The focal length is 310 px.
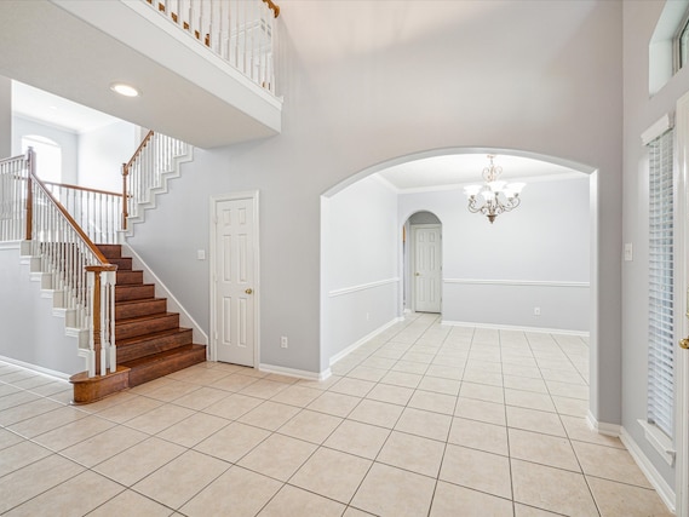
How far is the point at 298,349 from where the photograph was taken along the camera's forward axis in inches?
140

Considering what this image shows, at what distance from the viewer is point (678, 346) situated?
5.14 feet

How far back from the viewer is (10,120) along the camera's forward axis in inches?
188

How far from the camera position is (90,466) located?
2.03 meters

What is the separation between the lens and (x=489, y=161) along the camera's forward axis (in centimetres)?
476

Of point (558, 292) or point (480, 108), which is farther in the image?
point (558, 292)

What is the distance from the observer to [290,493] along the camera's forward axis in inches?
70.8

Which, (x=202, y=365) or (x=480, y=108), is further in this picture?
(x=202, y=365)

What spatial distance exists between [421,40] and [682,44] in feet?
6.14

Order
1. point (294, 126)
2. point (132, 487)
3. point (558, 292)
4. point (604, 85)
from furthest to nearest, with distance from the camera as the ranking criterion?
point (558, 292)
point (294, 126)
point (604, 85)
point (132, 487)

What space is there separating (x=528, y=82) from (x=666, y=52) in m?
0.85

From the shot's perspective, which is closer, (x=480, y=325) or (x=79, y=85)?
(x=79, y=85)

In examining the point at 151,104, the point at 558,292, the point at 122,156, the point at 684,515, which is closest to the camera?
the point at 684,515

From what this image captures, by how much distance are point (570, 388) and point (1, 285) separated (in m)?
6.84

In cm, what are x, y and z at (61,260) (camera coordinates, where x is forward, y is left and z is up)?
(359, 322, -3)

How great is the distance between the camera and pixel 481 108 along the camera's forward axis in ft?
8.89

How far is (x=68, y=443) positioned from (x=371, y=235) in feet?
14.3

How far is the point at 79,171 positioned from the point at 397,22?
28.3 feet

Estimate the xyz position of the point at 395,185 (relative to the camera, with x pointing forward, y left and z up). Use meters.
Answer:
(6.37, -1.05, 1.48)

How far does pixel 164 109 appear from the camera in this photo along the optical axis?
9.60 feet

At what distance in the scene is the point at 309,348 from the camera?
3.49 m

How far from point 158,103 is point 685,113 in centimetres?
363

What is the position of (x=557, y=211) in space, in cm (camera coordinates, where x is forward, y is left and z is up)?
(545, -375, 83)
